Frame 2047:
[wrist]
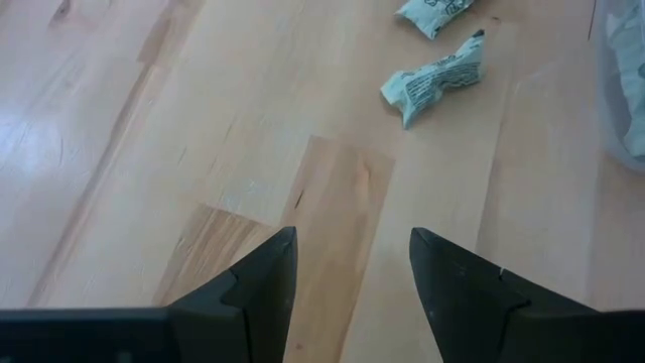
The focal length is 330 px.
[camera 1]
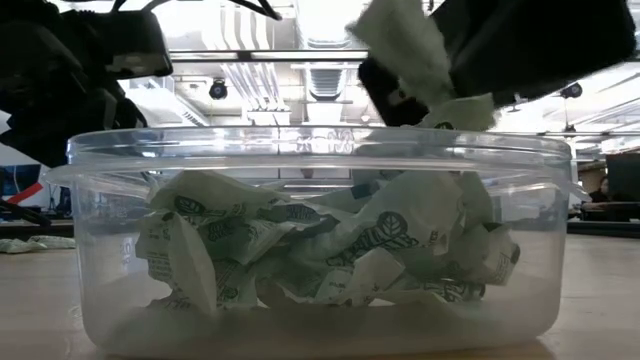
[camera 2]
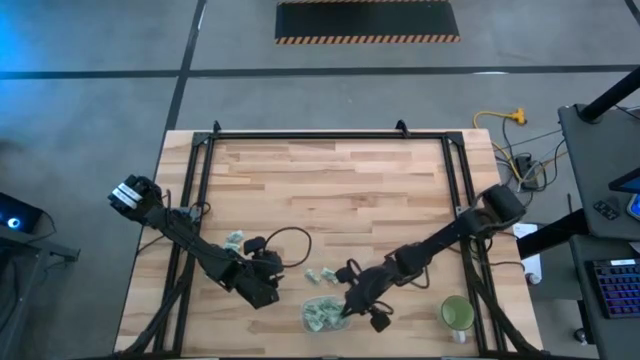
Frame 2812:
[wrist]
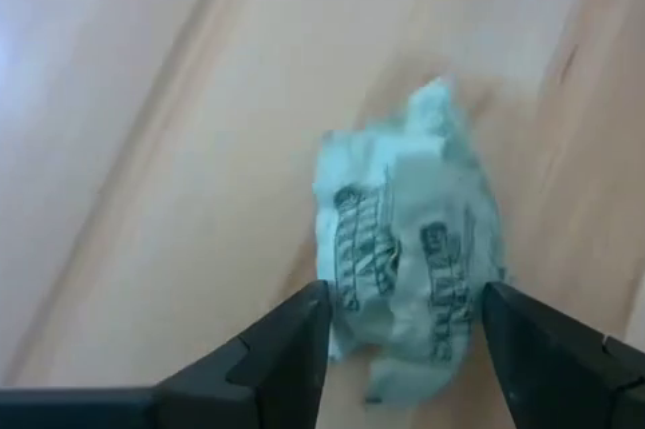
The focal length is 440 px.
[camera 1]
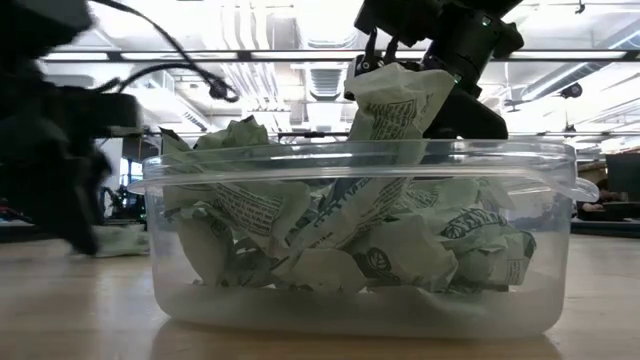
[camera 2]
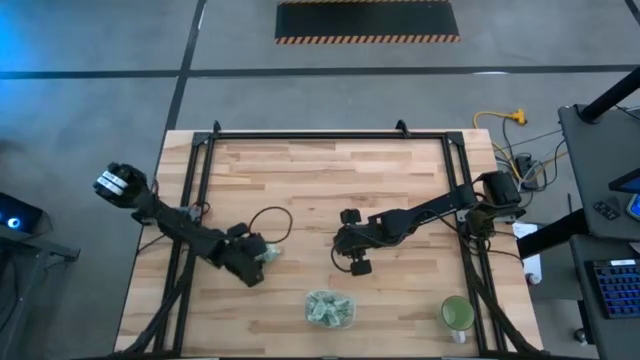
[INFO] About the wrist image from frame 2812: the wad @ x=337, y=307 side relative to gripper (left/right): Left
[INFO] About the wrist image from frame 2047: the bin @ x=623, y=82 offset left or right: Right by 13.4 cm
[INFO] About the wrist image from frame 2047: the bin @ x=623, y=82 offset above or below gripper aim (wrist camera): Up by 4.8 cm
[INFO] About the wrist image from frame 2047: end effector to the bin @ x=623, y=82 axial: 6.8 cm
